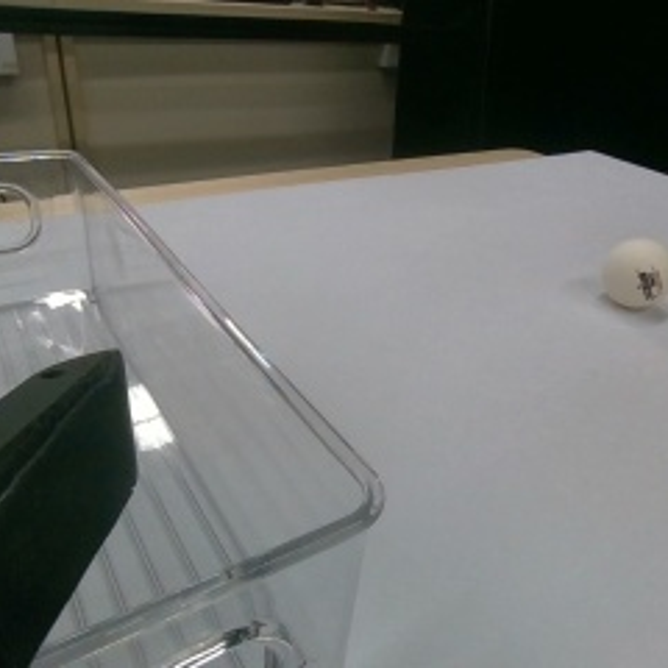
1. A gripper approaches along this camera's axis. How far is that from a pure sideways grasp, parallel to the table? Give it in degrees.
32°.
